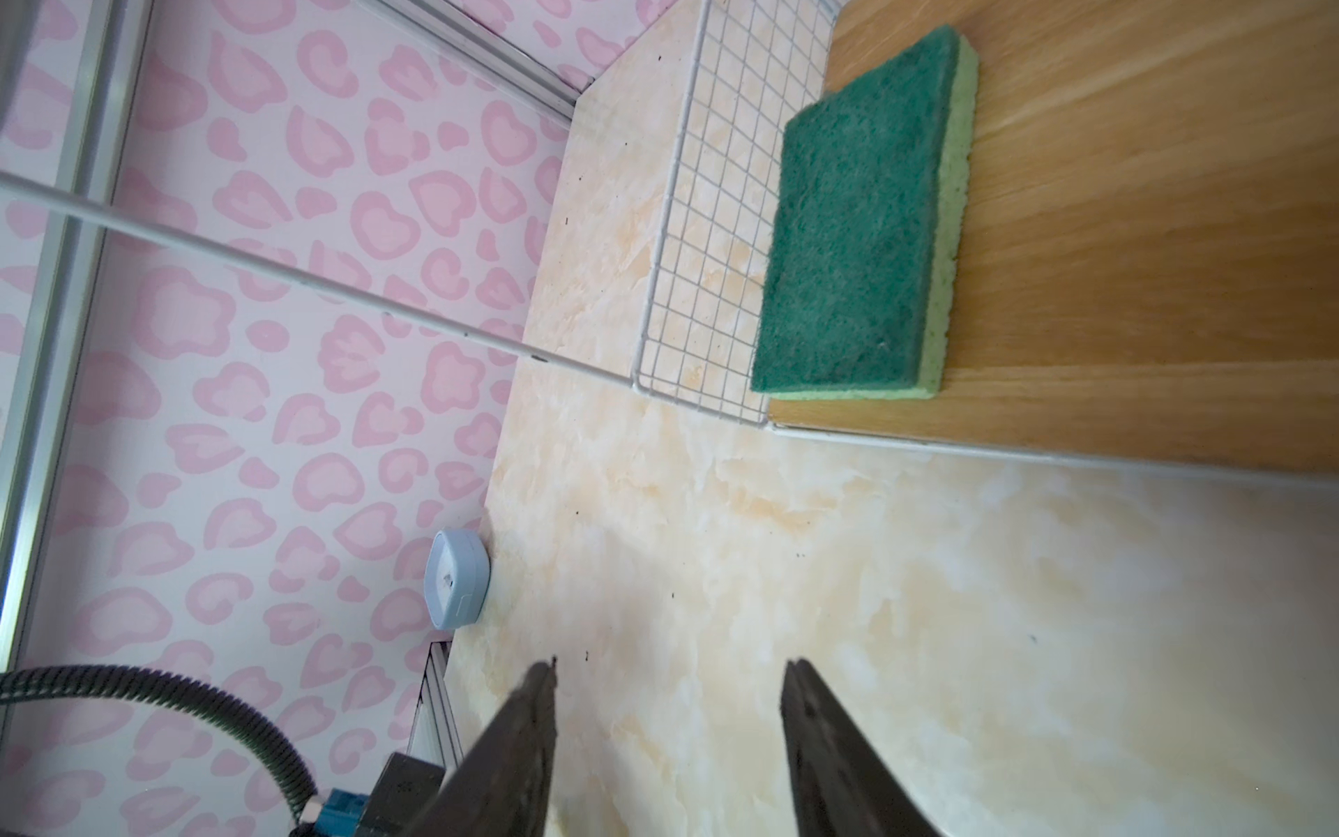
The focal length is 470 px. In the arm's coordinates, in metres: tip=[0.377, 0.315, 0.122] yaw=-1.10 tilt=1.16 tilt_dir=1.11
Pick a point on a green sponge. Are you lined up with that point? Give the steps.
Green sponge: at (858, 291)
Going straight down, the gripper lands at: (932, 655)
Error right in the picture ≈ 0.015 m (as if seen from straight overhead; perspective puts the point's pixel left of the landing spot)
Error up in the picture ≈ 0.110 m
Picture right, in the arm's axes = (cos(yaw), sin(yaw)) = (cos(-1.10), sin(-1.10)) = (0.454, -0.891)
Picture up, in the arm's axes = (-sin(yaw), cos(yaw)) = (0.891, 0.454)
Move = error right · picture right + error up · picture up = 0.015 · (0.454, -0.891) + 0.110 · (0.891, 0.454) = (0.105, 0.037) m
Goal = tip + move = (0.377, 0.315) + (0.105, 0.037) = (0.482, 0.352) m
Distance to move = √(0.105² + 0.037²) = 0.111 m
Lined up (within 0.02 m)? 0.111 ≥ 0.02, so no
